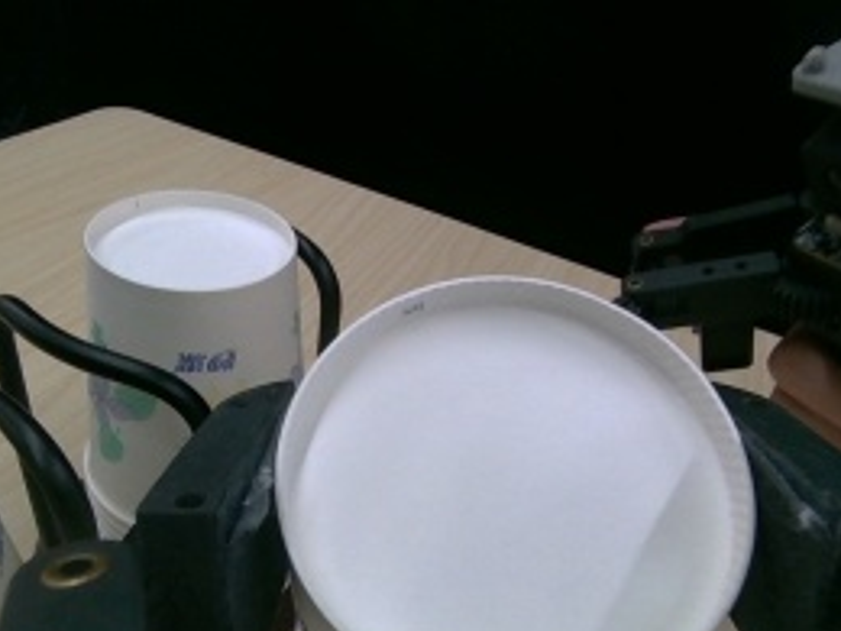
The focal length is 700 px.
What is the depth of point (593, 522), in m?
0.080
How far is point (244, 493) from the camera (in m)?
0.076
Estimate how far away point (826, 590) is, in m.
0.070
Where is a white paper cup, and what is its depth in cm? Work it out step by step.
Pixel: (519, 493)
Endpoints: (283, 527), (752, 527)
Size in pixels = 752 - 283 = 469 px
True size ≈ 5.1 cm
Depth = focal length × true size / size in pixels = 700 × 5.1 / 469 = 7.6 cm
